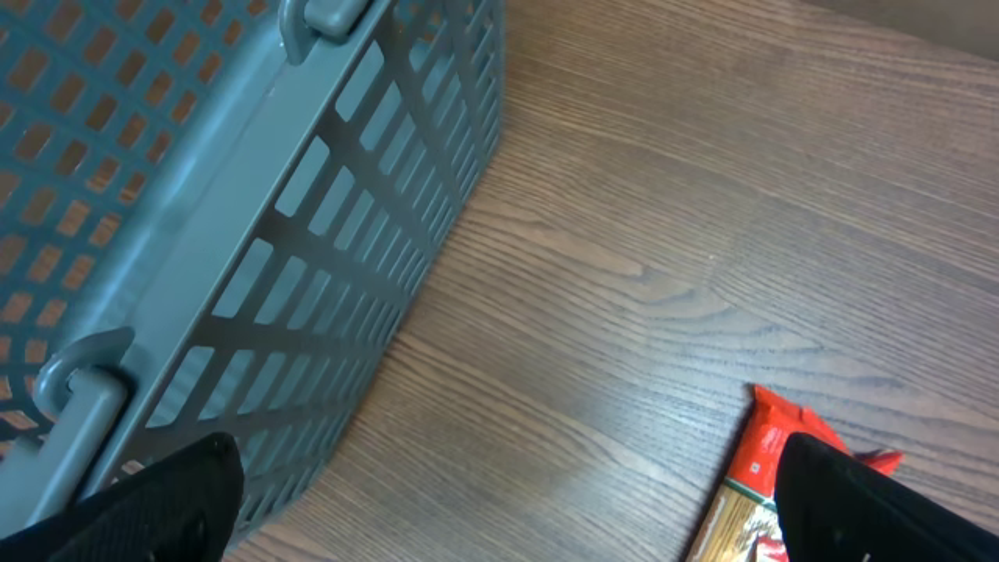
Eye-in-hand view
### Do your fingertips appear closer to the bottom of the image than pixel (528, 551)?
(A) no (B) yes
(A) no

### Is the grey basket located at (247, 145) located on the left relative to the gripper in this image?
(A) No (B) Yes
(B) Yes

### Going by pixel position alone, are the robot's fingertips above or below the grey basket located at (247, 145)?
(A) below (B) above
(A) below

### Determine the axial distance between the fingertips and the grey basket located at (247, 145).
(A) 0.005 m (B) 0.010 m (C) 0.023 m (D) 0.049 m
(D) 0.049 m

